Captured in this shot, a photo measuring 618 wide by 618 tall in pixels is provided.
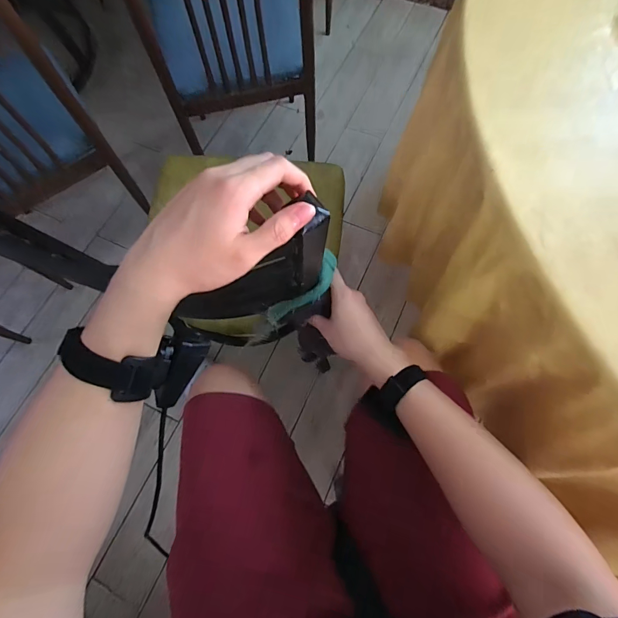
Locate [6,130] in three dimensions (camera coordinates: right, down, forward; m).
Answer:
(-0.644, -0.382, 0.759)

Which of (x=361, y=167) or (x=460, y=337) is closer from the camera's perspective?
(x=460, y=337)

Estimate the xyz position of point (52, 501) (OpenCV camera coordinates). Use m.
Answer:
(-0.189, 0.141, 0.275)

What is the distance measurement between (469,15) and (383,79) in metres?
1.086

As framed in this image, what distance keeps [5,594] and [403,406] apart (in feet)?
1.180

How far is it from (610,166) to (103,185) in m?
1.519

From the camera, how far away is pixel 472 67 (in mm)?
448

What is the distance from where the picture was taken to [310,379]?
109.3cm

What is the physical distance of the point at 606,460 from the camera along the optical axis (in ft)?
1.204

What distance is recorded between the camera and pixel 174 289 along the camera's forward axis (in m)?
0.271

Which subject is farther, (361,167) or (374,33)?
(374,33)

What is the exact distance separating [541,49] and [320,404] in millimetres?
902

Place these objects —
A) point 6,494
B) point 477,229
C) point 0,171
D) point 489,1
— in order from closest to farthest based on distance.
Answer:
point 6,494
point 477,229
point 489,1
point 0,171

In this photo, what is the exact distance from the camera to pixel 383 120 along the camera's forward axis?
139.0cm

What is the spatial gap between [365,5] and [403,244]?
4.947 ft

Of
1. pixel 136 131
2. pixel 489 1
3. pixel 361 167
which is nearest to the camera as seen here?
pixel 489 1

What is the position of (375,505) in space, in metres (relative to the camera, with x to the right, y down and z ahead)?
(0.077, 0.226, 0.438)

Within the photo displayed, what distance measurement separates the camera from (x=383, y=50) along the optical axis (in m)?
1.474

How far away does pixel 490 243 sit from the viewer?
41.5cm

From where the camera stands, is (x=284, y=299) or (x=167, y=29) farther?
(x=167, y=29)

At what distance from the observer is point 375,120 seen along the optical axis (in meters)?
1.394

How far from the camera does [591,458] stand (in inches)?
15.08

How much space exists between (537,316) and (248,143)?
1.251 m
